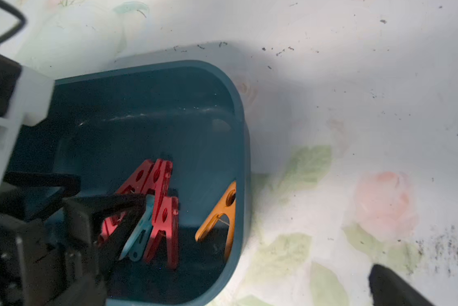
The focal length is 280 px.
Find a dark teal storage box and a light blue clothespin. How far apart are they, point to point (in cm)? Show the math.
Dark teal storage box: at (166, 110), depth ~ 28.9 cm
Light blue clothespin: at (131, 252), depth ~ 25.8 cm
Difference across the image ~ 12.7 cm
Depth difference = 28.9 - 25.8 = 3.1 cm
Distance = sqrt(difference across the image**2 + depth difference**2) = sqrt(12.7**2 + 3.1**2) = 13.1 cm
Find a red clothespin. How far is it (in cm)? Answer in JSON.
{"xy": [166, 225], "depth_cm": 24.4}
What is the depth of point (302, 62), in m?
0.261
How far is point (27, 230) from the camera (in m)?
0.145
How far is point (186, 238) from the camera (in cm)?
24.7
